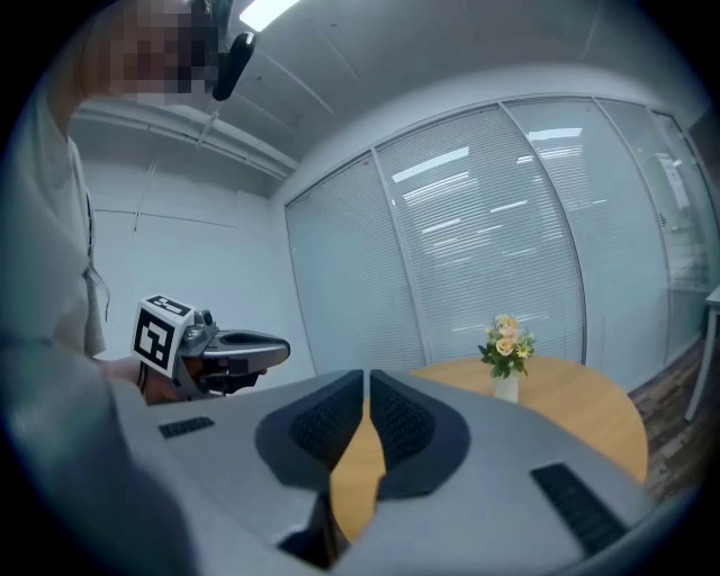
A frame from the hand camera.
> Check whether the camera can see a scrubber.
No
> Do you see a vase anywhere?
Yes
